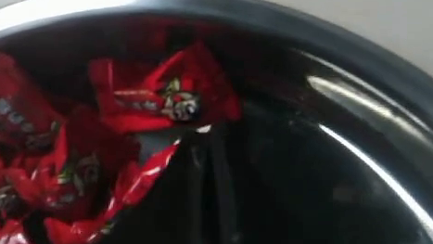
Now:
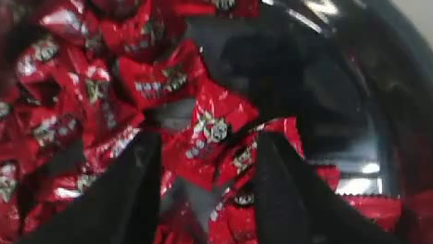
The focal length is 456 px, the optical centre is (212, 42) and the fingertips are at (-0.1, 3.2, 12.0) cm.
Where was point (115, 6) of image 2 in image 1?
[23, 138]
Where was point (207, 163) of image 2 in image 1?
out of view
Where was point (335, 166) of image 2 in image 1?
out of view
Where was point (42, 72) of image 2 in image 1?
out of view
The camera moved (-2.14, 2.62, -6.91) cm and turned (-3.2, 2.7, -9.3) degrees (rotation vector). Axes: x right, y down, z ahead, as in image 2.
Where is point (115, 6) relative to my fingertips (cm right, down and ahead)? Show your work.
Same point in image 1: (23, 138)
Lens distortion: small
Corrected for the turn = (23, 138) rotated by (3.2, -2.7, 9.3) degrees = (-12, 80)
Disparity in x = -12 − 115 = -127 px
Pixels from centre = -12 − 212 = -224 px
Depth = (focal length × move right − pixels from centre × move ahead) ÷ disparity = (456 × (-2.14) − (-224) × (-6.91)) ÷ (-127) = (-975.84 − 1547.84) ÷ (-127) = -2523.68 ÷ (-127) = 19.9 cm
Right of the camera = (x − centre x) × depth ÷ focal length = (115 − 212) × 19.9 ÷ 456 = -4.2 cm
Down from the camera = (y − centre y) × depth ÷ focal length = (6 − 42) × 19.9 ÷ 456 = -1.6 cm
Offset = (right, down, depth) − fingertips = (-4.2, -1.6, 19.9) − (-0.1, 3.2, 12.0) = (-4.1, -4.8, 7.9) cm
Between the fingers? no
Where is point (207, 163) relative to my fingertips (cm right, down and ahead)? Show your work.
Same point in image 1: out of view, so can't triangulate
Depth by eye ≈ 19.9 cm
Right of the camera = (x − centre x) × depth ÷ focal length = (207 − 212) × 19.9 ÷ 456 = -0.2 cm
Down from the camera = (y − centre y) × depth ÷ focal length = (163 − 42) × 19.9 ÷ 456 = 5.3 cm
Offset = (right, down, depth) − fingertips = (-0.2, 5.3, 19.9) − (-0.1, 3.2, 12.0) = (-0.1, 2.1, 7.9) cm
Between the fingers? no
